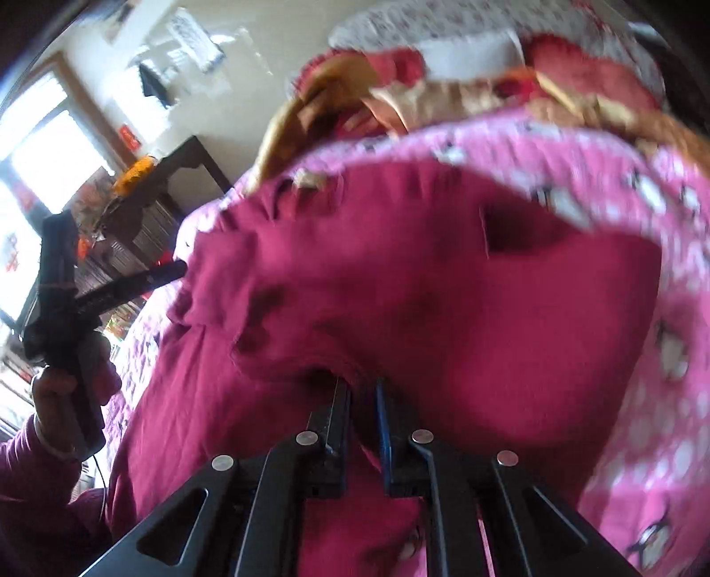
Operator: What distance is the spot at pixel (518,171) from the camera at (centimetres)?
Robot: 15.5 centimeters
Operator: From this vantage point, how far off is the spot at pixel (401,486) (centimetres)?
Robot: 6.2 centimeters
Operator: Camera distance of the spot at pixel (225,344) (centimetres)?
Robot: 24.4 centimeters
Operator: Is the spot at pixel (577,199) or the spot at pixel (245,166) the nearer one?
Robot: the spot at pixel (577,199)
